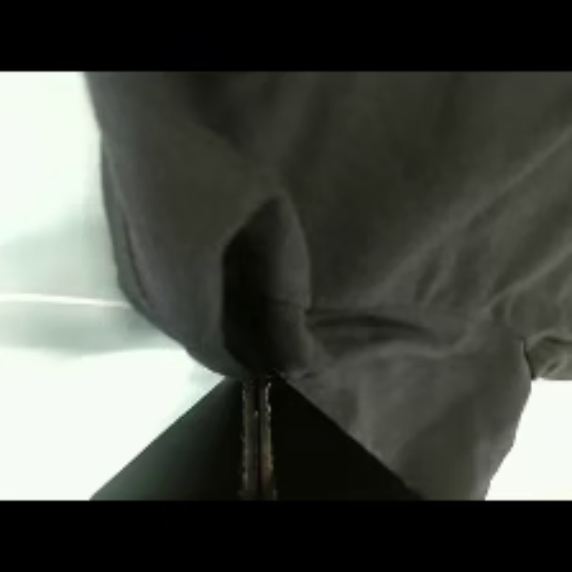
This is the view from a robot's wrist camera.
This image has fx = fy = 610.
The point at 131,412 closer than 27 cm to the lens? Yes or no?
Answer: yes
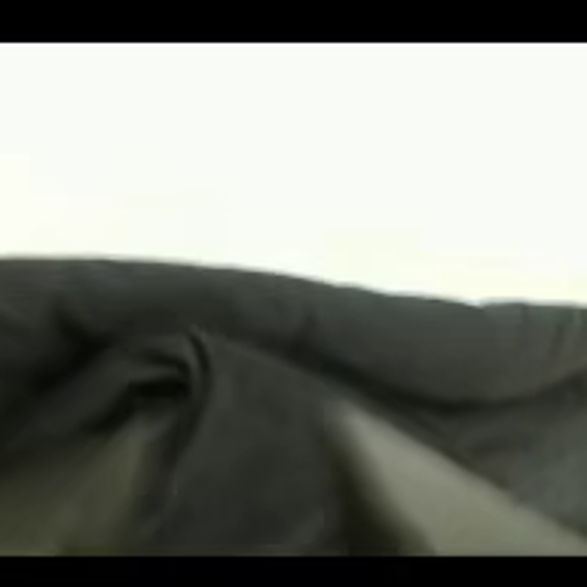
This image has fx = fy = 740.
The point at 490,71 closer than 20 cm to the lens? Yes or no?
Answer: no
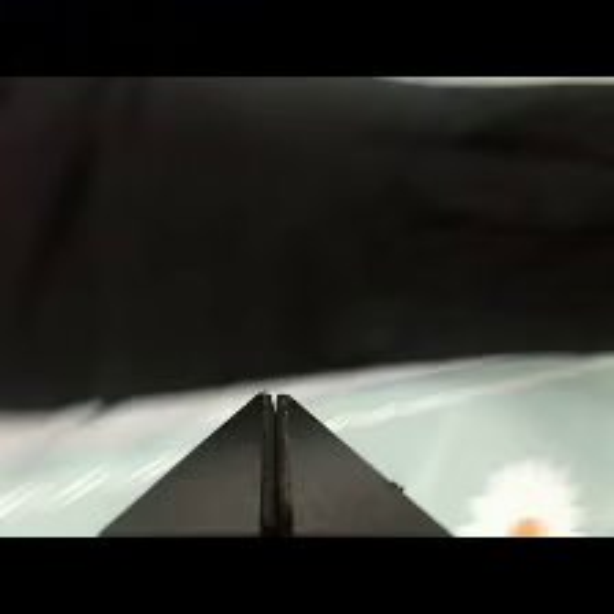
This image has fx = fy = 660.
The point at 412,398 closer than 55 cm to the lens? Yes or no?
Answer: yes
